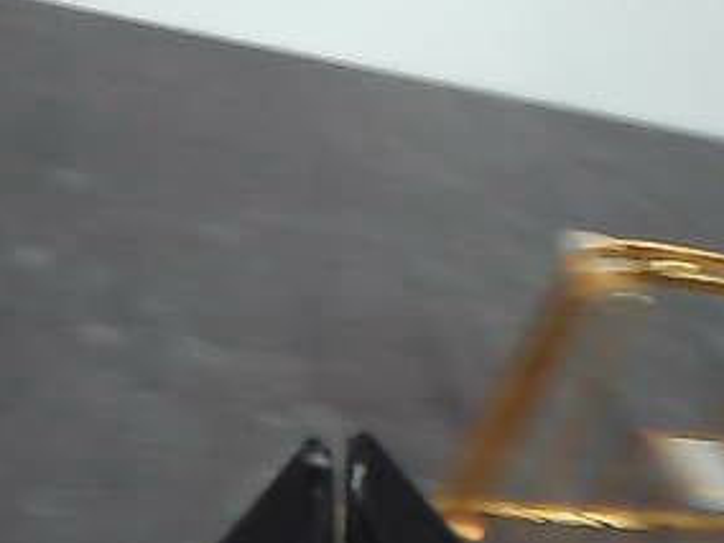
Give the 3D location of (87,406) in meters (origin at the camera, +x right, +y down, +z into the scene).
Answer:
(-0.109, 0.054, 0.462)

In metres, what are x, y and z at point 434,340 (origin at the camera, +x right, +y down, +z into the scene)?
(0.036, 0.034, 0.578)

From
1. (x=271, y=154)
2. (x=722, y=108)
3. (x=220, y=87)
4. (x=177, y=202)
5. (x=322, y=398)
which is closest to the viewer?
(x=322, y=398)

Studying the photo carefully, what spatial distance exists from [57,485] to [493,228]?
0.339 m

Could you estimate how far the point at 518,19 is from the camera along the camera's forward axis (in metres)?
0.803

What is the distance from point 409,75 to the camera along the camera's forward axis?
0.815 m

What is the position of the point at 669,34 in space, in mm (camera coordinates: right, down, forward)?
(224, -173, 839)

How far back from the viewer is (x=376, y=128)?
740mm

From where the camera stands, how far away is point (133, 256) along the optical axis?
0.550 metres

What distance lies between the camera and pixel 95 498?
42.8 centimetres

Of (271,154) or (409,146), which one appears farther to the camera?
(409,146)

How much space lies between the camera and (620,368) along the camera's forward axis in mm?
617

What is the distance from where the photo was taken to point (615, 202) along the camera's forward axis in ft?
2.530

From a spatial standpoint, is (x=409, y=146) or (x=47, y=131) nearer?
(x=47, y=131)

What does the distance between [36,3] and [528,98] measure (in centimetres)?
35.7

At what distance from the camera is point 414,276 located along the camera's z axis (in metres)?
0.619

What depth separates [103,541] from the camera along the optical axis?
41.5 cm

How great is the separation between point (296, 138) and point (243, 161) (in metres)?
0.052

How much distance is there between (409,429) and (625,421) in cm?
12.5

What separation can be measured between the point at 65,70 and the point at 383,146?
0.199 meters

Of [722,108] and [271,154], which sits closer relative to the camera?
[271,154]

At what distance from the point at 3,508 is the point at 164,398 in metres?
0.088

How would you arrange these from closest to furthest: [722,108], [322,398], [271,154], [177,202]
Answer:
[322,398] < [177,202] < [271,154] < [722,108]
